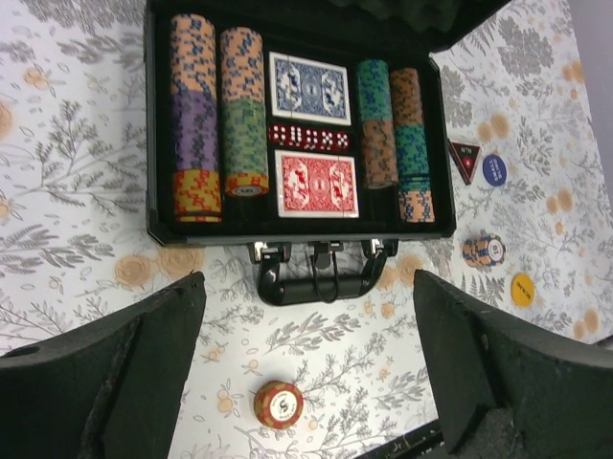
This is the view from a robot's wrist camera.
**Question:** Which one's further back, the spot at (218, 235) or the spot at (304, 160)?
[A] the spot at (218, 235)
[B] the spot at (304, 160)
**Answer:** [B] the spot at (304, 160)

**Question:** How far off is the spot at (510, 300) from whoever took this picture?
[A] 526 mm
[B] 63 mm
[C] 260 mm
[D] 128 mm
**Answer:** [A] 526 mm

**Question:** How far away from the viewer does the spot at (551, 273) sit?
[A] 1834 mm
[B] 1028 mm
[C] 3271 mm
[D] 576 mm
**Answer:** [D] 576 mm

